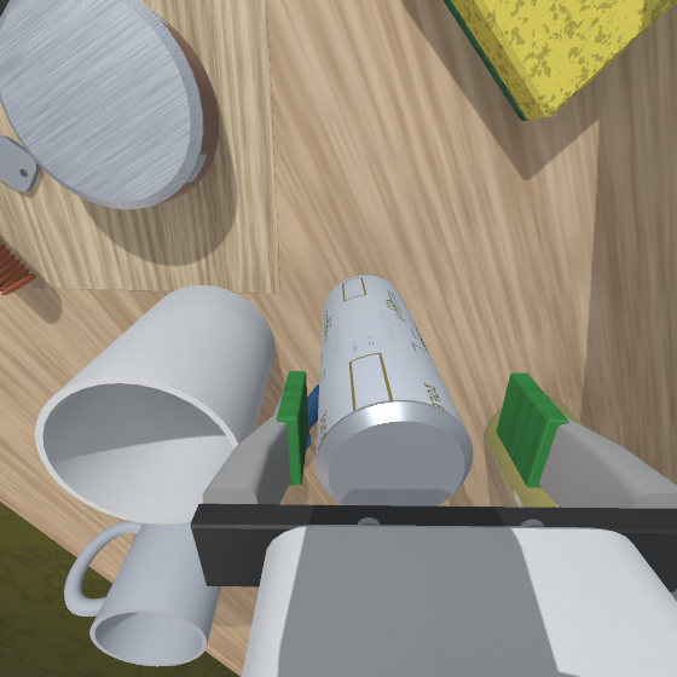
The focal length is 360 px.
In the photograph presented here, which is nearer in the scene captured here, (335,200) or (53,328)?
(335,200)

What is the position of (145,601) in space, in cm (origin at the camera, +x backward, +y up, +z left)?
(-22.0, -15.9, 11.7)

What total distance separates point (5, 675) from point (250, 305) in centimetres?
268.5

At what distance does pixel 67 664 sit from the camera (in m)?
1.690

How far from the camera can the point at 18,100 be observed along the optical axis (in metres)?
0.152

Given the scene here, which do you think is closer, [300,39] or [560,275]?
[300,39]

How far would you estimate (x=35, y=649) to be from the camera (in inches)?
63.85

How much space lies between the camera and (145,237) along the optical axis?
0.698ft

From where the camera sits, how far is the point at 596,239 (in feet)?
0.719

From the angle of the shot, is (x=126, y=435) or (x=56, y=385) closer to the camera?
(x=126, y=435)

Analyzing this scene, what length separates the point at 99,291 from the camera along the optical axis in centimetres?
22.8

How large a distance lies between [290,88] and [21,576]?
6.400 ft

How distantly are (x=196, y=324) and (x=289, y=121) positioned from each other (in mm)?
115

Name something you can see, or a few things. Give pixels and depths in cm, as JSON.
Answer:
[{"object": "mug", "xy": [154, 429], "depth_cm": 21.7}, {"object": "can", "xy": [383, 404], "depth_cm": 11.1}]

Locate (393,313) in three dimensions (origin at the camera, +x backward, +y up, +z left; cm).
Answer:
(-17.3, 1.2, -2.6)

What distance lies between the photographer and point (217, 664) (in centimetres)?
172.0

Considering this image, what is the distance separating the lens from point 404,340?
149mm

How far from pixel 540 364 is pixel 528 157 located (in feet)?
0.455
